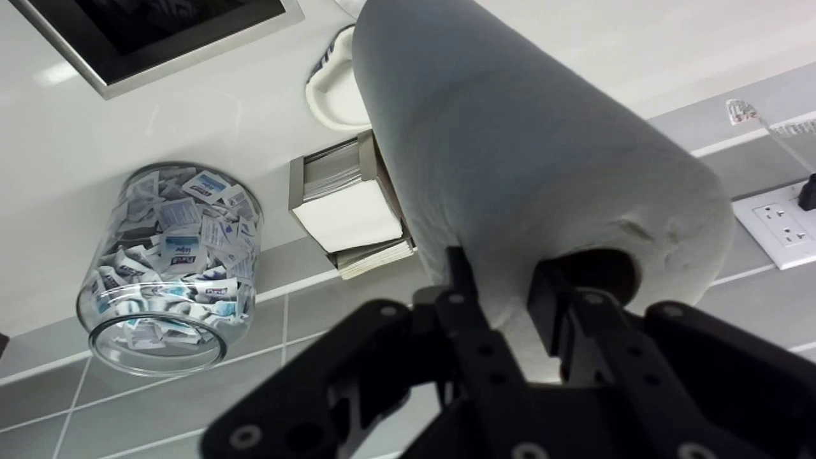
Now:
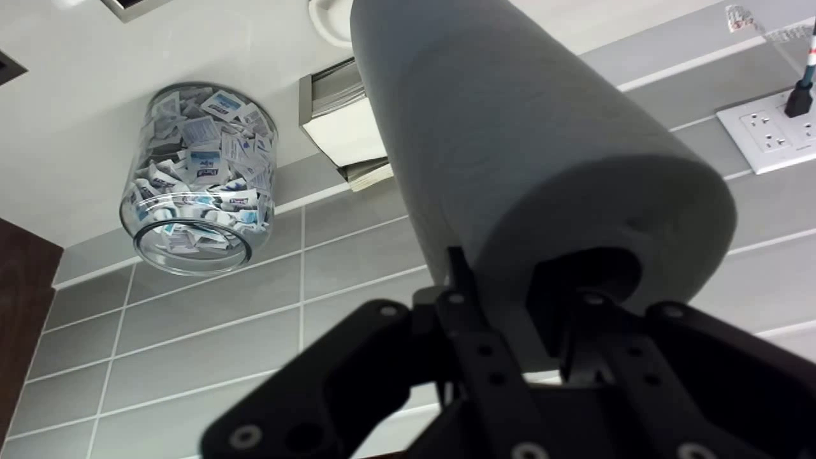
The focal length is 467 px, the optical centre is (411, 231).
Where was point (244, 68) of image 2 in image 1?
[232, 148]
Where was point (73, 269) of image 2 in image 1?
[19, 362]
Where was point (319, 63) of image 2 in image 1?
[312, 145]
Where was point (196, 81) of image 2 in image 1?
[179, 161]
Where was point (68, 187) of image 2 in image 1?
[24, 270]
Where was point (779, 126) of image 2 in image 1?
[796, 219]
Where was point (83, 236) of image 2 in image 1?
[35, 324]
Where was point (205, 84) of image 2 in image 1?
[188, 164]
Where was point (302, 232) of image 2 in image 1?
[284, 323]
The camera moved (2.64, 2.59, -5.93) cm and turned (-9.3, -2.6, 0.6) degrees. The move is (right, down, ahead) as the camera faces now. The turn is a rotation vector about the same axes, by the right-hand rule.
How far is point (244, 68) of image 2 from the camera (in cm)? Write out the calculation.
Same point in image 1: (232, 148)
Lens distortion: small
Corrected for the turn = (232, 148) rotated by (9.3, 2.6, -0.6) degrees = (248, 71)
Shift in x = 248 - 244 = 4 px, too small to triangulate
Depth ≈ 74.0 cm
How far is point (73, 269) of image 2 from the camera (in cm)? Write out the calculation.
Same point in image 1: (19, 362)
Lens distortion: small
Corrected for the turn = (19, 362) rotated by (9.3, 2.6, -0.6) degrees = (66, 284)
Shift in y = 284 - 269 = 15 px
Pixels from centre = 284 - 231 = 53 px
Depth = (focal length · move down - pixels from centre · move ahead) / shift = (467 · 2.59 - 53 · (-5.93)) / 15 = (1209.53 - (-314.29)) / 15 = 1523.82 / 15 = 101.6 cm
